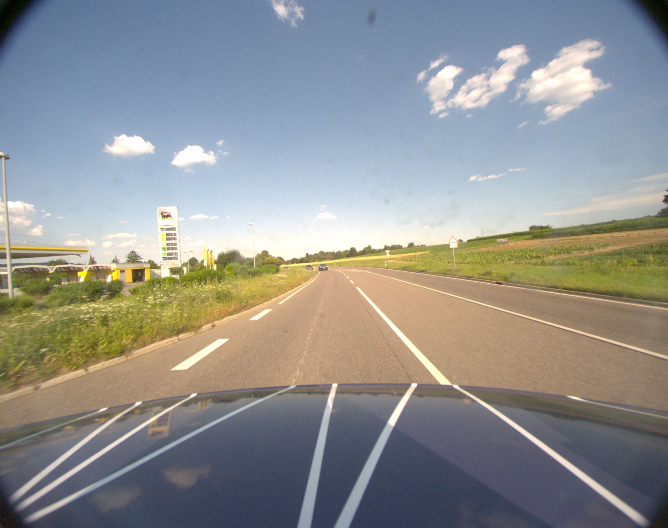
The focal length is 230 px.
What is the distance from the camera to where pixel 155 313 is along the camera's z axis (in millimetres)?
6381

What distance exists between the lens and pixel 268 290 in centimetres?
1325

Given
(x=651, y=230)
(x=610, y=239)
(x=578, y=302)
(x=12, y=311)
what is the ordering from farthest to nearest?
1. (x=651, y=230)
2. (x=610, y=239)
3. (x=12, y=311)
4. (x=578, y=302)

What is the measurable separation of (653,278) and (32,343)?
704 inches

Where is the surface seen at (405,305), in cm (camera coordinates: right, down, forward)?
(252, 140, 841)

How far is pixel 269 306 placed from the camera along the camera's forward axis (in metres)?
9.58

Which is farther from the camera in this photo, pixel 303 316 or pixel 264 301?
pixel 264 301

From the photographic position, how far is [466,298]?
925cm

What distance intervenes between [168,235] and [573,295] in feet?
81.3

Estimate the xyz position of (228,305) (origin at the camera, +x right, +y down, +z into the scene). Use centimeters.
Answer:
(-378, 135, 826)

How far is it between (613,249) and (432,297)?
37.5 meters

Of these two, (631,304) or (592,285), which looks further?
(592,285)

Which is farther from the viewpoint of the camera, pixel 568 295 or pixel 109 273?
pixel 109 273

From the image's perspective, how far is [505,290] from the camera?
10572 millimetres

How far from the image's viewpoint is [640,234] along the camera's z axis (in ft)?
137

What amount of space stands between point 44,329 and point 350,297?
8947 mm

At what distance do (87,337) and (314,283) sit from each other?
1574 centimetres

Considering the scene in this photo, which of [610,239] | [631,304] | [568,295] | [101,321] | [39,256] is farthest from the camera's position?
[610,239]

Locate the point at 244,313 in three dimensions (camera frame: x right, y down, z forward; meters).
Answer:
(-2.99, 1.56, 7.75)

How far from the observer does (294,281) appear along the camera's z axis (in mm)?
20064

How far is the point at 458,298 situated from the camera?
30.4 feet

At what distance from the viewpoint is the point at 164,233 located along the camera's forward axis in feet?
62.5

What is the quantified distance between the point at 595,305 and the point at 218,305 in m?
12.1
